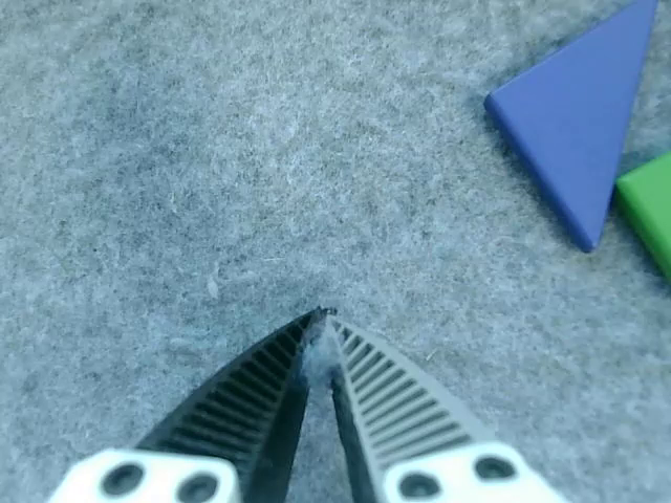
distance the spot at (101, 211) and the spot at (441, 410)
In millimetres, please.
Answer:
122 millimetres
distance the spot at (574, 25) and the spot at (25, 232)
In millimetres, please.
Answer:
175 millimetres
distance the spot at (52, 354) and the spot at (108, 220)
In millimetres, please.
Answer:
47 millimetres
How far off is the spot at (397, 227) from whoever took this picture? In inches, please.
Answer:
5.0 inches
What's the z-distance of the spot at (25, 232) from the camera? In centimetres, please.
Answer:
15.8 centimetres
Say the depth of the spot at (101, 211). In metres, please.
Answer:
0.152 metres
